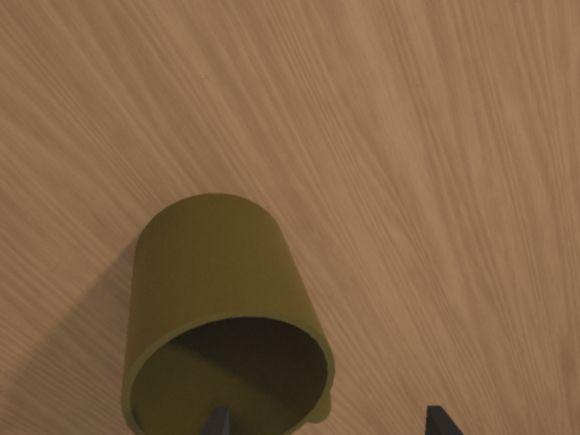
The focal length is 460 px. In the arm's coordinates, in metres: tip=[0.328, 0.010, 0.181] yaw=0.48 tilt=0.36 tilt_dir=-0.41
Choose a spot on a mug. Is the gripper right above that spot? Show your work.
Mug: pixel (225, 358)
Spot straight below the gripper: (257, 218)
Gap right in the picture ~ -0.024 m
Gap up in the picture ~ -0.061 m
Picture right, in the arm's axes = (cos(yaw), sin(yaw)) = (cos(0.48), sin(0.48)) = (0.887, 0.462)
Picture up, in the arm's axes = (-sin(yaw), cos(yaw)) = (-0.462, 0.887)
Move = gap right * picture right + gap up * picture up = -0.024 * (0.887, 0.462) + (-0.061) * (-0.462, 0.887) = (0.007, -0.065) m
Target = tip + move = (0.328, 0.010) + (0.007, -0.065) = (0.335, -0.055) m
Distance to move = sqrt(0.007**2 + (-0.065)**2) = 0.065 m
Lined up (within 0.02 m)? 0.065 >= 0.02, so no
